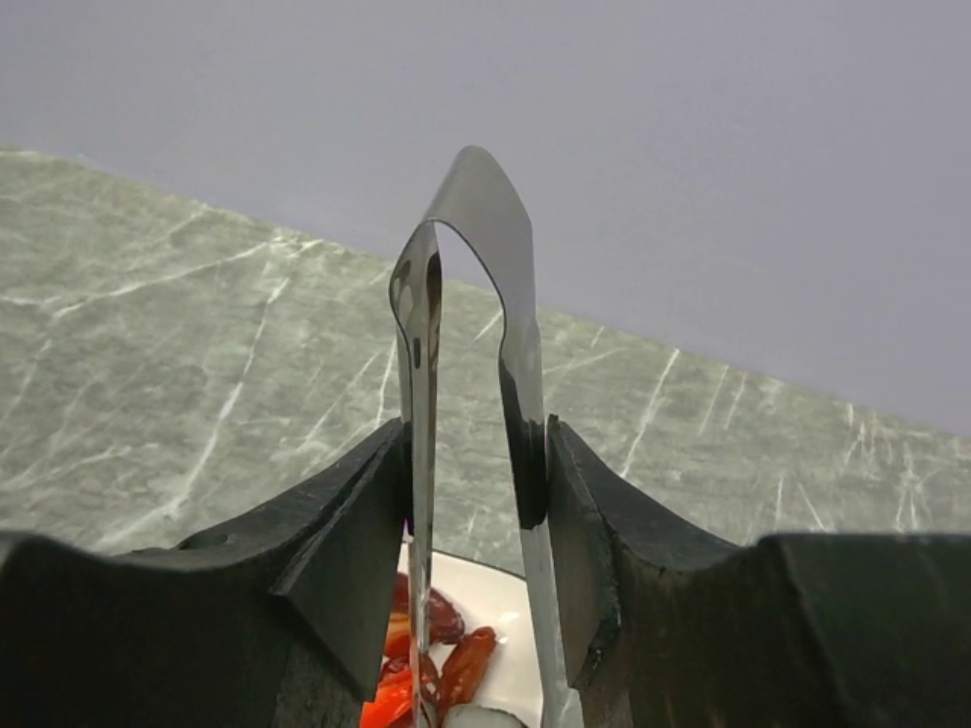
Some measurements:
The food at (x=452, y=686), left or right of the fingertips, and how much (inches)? left: 0.6 inches
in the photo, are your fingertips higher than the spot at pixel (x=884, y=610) yes
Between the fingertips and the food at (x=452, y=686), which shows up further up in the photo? the fingertips
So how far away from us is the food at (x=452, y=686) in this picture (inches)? roughly 11.4 inches
